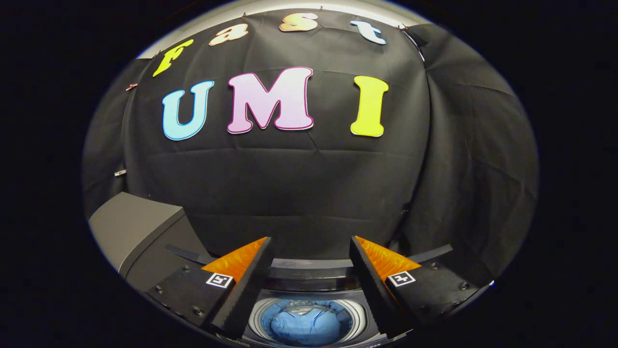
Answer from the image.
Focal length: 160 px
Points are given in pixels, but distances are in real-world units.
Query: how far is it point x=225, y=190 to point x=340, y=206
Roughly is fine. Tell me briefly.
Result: Straight-line distance, point x=225, y=190 to point x=340, y=206: 461mm.
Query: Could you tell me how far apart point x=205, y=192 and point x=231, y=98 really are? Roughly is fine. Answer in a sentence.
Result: Point x=231, y=98 lies at a distance from point x=205, y=192 of about 440mm.
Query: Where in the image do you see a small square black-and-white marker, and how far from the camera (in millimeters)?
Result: x=219, y=280, 59mm
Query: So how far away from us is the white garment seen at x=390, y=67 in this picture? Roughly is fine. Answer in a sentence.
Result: I can't tell, because I don't see any white garment.
